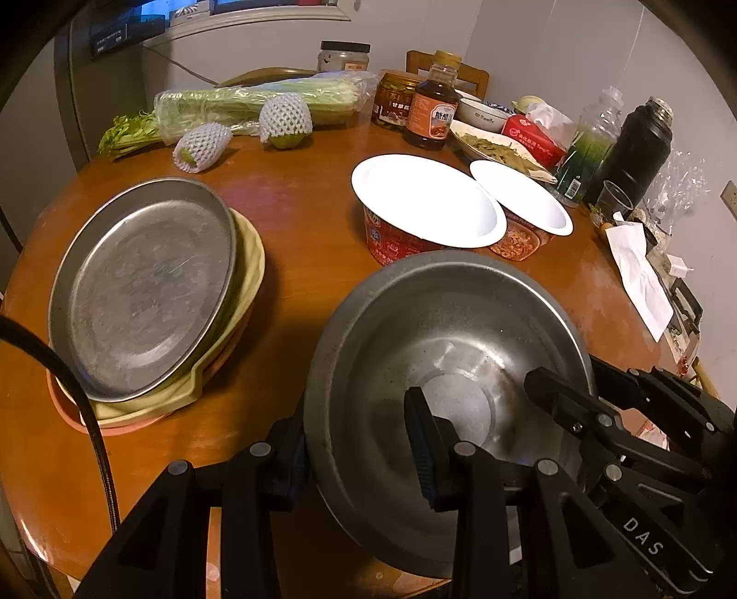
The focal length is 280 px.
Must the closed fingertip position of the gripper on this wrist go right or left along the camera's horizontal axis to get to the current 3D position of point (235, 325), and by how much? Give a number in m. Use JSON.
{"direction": "left", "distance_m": 0.054}

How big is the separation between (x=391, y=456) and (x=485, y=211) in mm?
173

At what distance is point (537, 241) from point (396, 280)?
0.526 feet

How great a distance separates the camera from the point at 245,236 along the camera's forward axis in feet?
0.449

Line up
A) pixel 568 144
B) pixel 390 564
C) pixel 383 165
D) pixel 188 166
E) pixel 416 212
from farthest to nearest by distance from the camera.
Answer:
pixel 568 144 → pixel 188 166 → pixel 416 212 → pixel 383 165 → pixel 390 564

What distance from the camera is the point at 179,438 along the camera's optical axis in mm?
116

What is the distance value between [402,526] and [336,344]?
0.080 metres

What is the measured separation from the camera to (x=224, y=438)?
0.122 metres

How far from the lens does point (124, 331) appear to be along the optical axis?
0.115 meters

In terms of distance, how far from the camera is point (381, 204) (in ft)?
0.609

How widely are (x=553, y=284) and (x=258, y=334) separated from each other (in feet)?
0.843

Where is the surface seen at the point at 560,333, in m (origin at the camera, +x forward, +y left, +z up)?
(0.128, -0.106, -0.007)

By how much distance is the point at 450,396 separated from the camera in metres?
0.148

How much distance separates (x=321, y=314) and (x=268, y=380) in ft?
0.169

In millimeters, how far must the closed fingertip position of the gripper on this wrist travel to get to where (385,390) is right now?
15

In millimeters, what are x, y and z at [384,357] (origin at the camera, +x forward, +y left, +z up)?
(141, -9, -18)

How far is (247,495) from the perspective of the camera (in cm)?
5.8

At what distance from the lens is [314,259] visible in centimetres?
19.3

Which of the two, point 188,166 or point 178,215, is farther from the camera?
point 188,166

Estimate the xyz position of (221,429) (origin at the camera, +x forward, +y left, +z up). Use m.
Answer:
(0.124, 0.074, -0.055)

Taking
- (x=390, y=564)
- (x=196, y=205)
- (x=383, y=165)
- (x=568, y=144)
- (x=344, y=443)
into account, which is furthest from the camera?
(x=568, y=144)

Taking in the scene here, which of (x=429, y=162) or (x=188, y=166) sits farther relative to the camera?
(x=188, y=166)

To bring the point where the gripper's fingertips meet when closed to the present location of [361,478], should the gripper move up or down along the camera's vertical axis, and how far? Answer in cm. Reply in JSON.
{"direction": "down", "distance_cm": 3.1}

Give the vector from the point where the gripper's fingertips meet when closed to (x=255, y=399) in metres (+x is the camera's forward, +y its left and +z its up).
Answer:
(0.006, 0.058, -0.006)

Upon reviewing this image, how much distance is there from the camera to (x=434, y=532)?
9.4 cm

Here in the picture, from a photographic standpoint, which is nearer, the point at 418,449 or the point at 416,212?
the point at 418,449

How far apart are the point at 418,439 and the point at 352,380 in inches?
1.67
